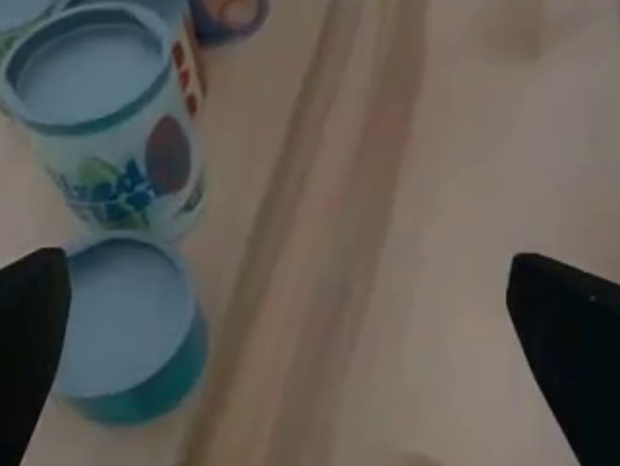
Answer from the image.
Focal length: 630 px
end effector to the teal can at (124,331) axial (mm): 86
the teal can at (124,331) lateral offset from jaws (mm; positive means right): -52
